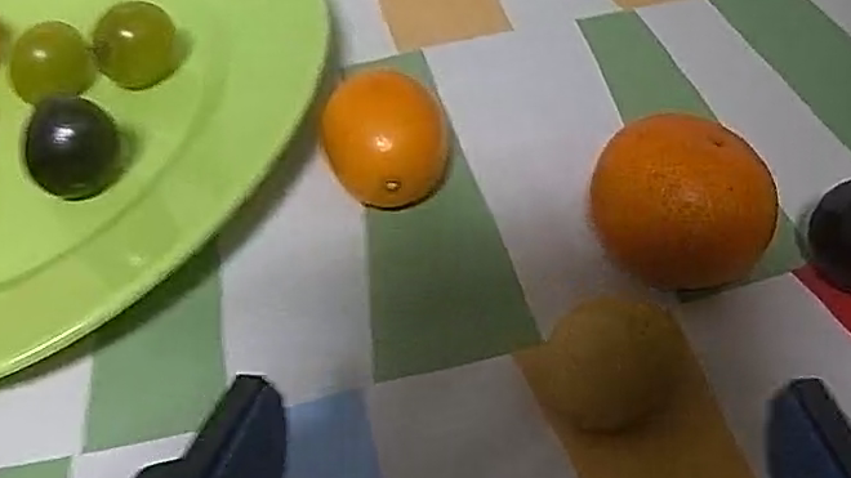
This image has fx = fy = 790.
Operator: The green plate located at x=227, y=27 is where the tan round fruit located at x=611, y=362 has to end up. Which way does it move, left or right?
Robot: left
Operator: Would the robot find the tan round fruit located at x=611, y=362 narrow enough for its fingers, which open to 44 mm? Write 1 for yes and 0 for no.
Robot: 1
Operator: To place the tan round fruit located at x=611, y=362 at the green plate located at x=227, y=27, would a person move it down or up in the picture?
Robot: up
